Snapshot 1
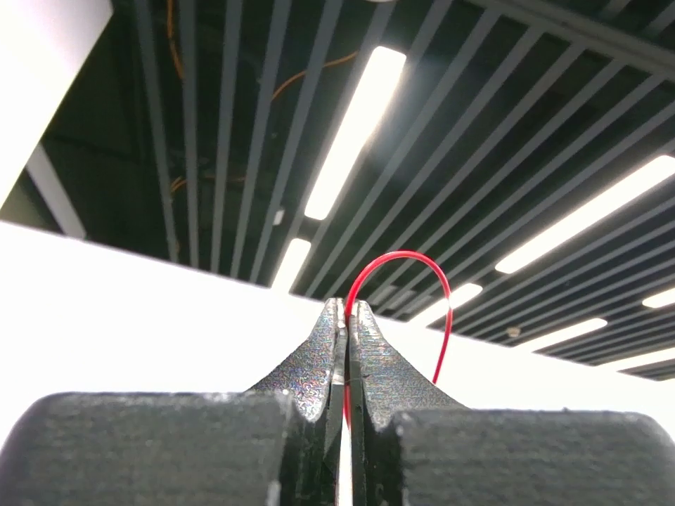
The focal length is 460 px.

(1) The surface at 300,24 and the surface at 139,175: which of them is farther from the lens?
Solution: The surface at 139,175.
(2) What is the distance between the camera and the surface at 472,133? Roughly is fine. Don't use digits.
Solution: Seven feet.
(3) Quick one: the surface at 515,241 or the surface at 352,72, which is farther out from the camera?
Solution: The surface at 515,241.
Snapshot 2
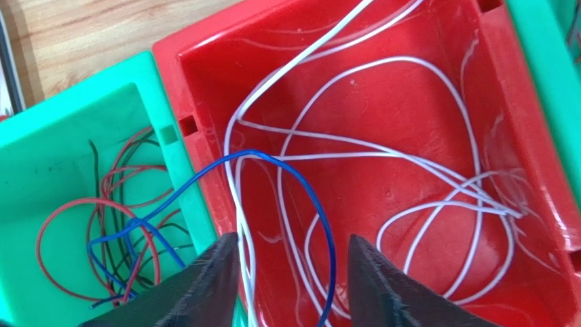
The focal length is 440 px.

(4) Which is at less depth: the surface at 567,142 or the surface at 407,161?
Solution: The surface at 567,142.
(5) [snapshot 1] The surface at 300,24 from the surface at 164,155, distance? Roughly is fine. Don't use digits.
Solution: Four feet.
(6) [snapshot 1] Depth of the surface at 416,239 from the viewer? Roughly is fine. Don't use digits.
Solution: Eleven feet.
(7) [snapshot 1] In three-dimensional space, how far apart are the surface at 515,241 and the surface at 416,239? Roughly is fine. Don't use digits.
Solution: Two feet.
